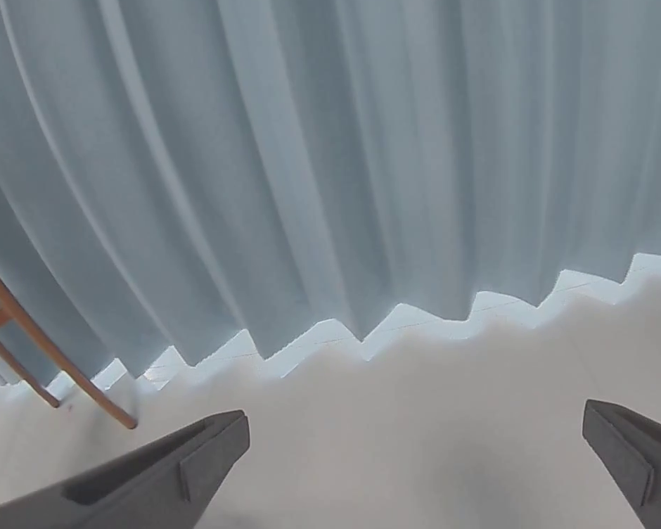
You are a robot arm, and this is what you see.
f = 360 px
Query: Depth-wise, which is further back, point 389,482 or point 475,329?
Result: Point 475,329
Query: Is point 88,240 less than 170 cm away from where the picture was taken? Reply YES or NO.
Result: YES
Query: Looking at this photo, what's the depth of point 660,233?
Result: 55.7 cm
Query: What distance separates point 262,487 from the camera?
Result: 59.6 cm
